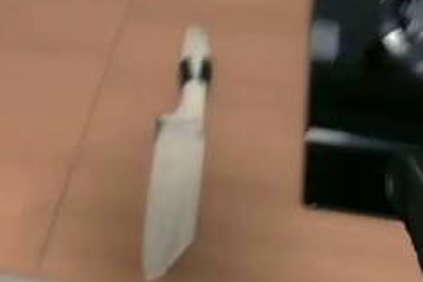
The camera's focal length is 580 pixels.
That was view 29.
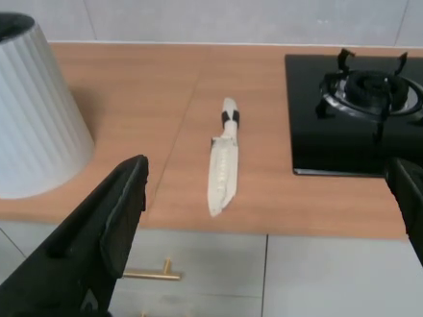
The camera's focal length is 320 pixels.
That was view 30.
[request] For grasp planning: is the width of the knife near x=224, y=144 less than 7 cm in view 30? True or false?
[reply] True
